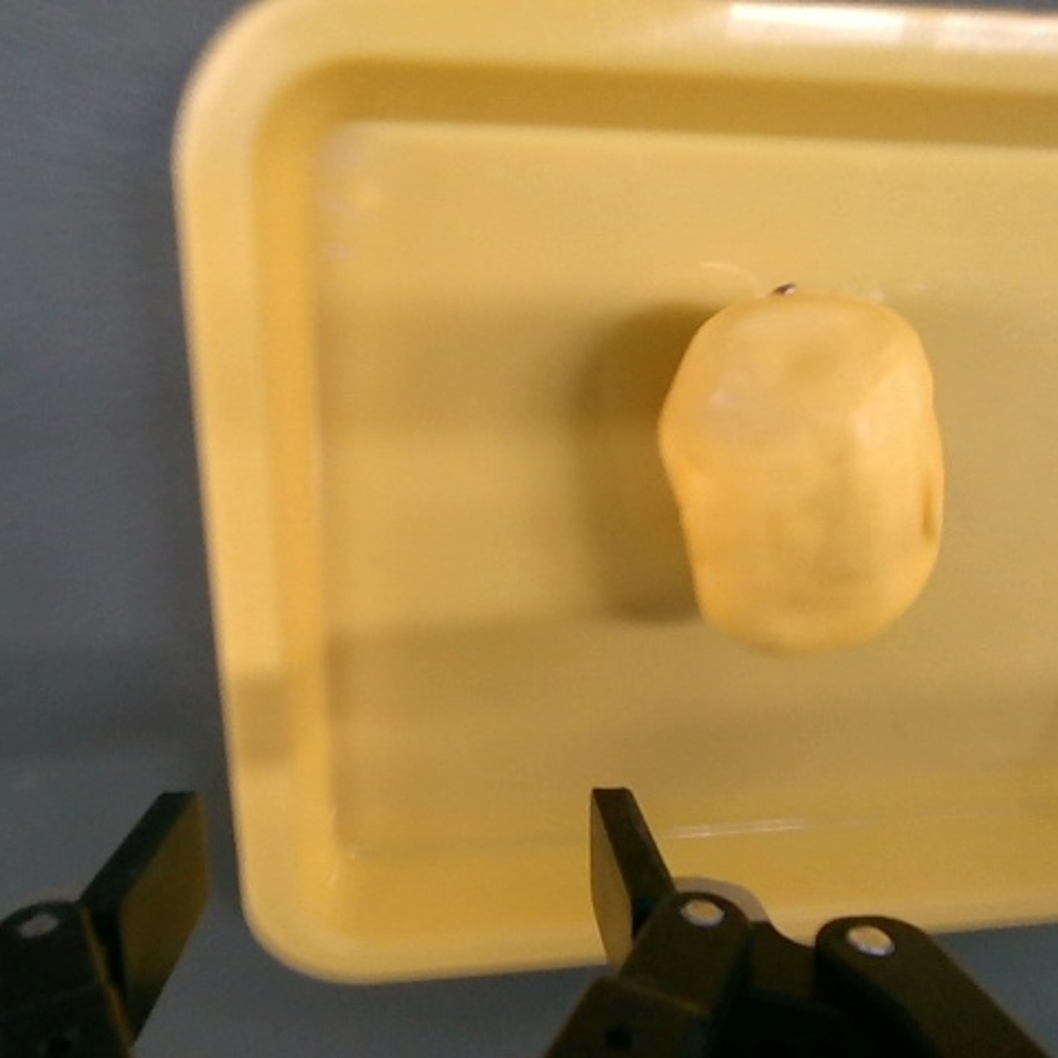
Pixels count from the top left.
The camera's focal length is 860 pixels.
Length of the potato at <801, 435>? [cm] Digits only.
8.3
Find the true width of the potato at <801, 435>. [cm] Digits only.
5.7
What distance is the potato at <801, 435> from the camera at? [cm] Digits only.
17.9
